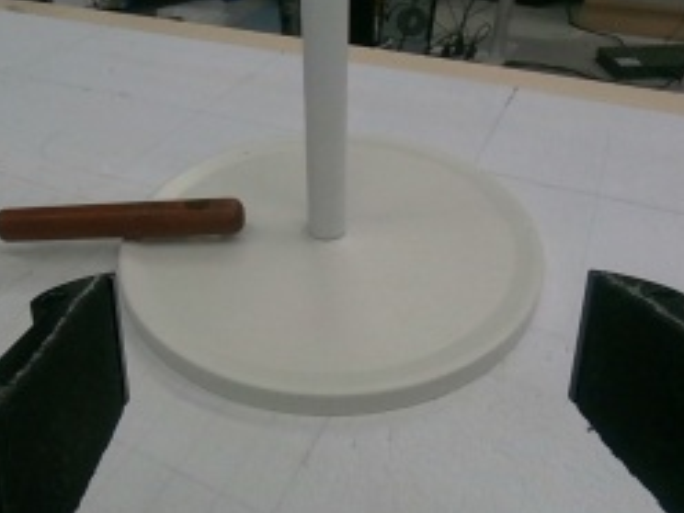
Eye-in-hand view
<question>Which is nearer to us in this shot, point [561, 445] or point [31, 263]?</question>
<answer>point [561, 445]</answer>
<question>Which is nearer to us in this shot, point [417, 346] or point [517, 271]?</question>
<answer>point [417, 346]</answer>
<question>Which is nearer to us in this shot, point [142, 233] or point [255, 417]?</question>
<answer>point [255, 417]</answer>
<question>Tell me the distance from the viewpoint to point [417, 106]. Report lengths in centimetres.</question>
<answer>44.9</answer>
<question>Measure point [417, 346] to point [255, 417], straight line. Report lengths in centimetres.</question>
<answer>7.1</answer>
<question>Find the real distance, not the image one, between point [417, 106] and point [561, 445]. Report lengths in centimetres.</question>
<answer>28.8</answer>
